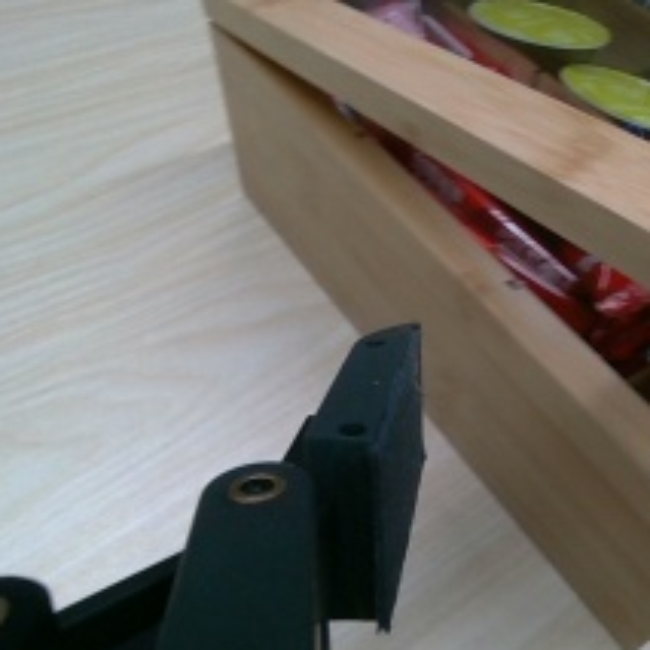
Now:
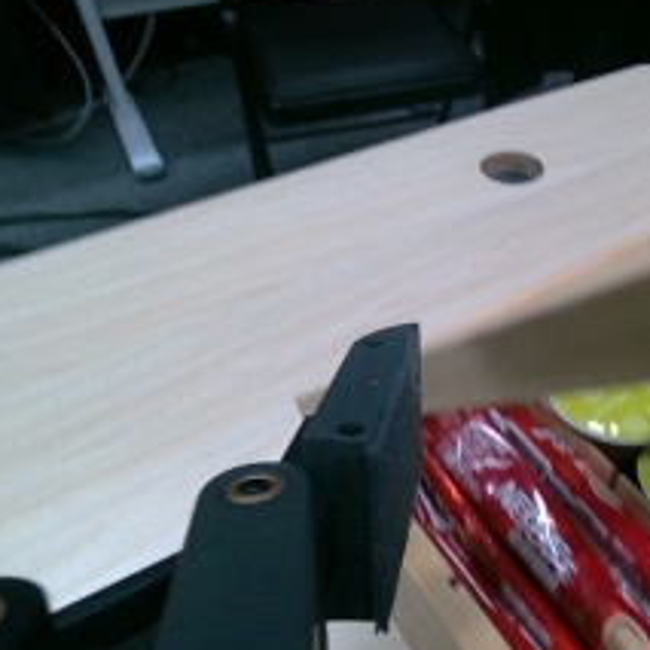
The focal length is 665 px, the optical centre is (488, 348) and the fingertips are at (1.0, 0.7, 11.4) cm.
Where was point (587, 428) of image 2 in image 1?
[509, 34]
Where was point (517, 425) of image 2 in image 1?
[434, 22]
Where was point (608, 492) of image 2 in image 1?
[531, 87]
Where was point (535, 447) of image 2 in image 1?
[452, 37]
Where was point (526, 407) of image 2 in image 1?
[443, 14]
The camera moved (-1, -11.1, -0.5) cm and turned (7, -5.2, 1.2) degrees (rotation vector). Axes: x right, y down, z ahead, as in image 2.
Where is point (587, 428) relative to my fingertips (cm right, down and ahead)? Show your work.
Match in image 1: (509, 34)
Lens distortion: small
Without the rotation = (509, 34) rotated by (-7, 5.2, -1.2) degrees = (562, 126)
Parallax in y = 126 − 428 = -302 px
Pixels from centre = 126 − 348 = -222 px
Depth = (focal length × move down − pixels from centre × move ahead) / parallax = (665 × (-11.1) − (-222) × (-0.5)) / (-302) = (-7381.5 − 111) / (-302) = -7492.5 / (-302) = 24.8 cm
Right of the camera = (x − centre x) × depth / focal length = (587 − 488) × 24.8 / 665 = 3.7 cm
Down from the camera = (y − centre y) × depth / focal length = (428 − 348) × 24.8 / 665 = 3.0 cm
From the fingertips = (right, down, depth) − fingertips = (3.7, 3.0, 24.8) − (1.0, 0.7, 11.4) = (2.7, 2.3, 13.4) cm
Would the fingertips close on that exact spot? no
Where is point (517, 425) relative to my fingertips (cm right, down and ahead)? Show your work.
Match in image 1: (434, 22)
Lens distortion: small
Without the rotation = (434, 22) rotated by (-7, 5.2, -1.2) degrees = (490, 119)
Parallax in y = 119 − 425 = -306 px
Pixels from centre = 119 − 348 = -229 px
Depth = (focal length × move down − pixels from centre × move ahead) / parallax = (665 × (-11.1) − (-229) × (-0.5)) / (-306) = (-7381.5 − 114.5) / (-306) = -7496 / (-306) = 24.5 cm
Right of the camera = (x − centre x) × depth / focal length = (517 − 488) × 24.5 / 665 = 1.1 cm
Down from the camera = (y − centre y) × depth / focal length = (425 − 348) × 24.5 / 665 = 2.8 cm
From the fingertips = (right, down, depth) − fingertips = (1.1, 2.8, 24.5) − (1.0, 0.7, 11.4) = (0.1, 2.1, 13.1) cm
Would the fingertips close on that exact spot? no
